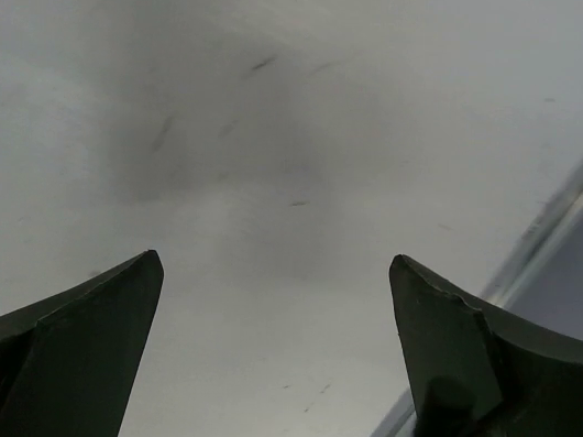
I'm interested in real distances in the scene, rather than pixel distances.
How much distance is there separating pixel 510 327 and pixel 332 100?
11.7 cm

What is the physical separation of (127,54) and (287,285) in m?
0.123

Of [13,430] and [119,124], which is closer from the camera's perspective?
[13,430]

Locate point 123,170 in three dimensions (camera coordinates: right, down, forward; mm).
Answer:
(-65, -19, 166)

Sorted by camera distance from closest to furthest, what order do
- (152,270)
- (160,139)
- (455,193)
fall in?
(152,270) → (160,139) → (455,193)

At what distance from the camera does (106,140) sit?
0.160 meters

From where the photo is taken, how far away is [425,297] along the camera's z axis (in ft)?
0.365

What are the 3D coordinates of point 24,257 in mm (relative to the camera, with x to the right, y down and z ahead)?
(-107, 15, 172)

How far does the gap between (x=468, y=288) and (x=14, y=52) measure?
0.783 feet

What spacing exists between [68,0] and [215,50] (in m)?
0.049

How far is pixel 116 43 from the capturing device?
146 mm

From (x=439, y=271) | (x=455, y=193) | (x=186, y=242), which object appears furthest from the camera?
(x=439, y=271)

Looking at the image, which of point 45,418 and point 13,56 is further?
point 13,56

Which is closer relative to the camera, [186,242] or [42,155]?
[42,155]

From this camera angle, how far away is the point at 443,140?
0.196 m

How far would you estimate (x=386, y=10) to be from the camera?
163 millimetres

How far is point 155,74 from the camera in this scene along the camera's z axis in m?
0.154

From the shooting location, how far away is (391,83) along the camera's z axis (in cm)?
17.7

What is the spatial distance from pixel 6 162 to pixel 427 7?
16.9 cm

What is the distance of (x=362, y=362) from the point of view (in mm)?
251

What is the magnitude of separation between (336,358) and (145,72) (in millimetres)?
178

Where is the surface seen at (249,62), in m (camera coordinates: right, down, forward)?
(-0.016, -0.058, 0.159)

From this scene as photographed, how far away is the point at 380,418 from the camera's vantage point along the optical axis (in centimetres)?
28.1
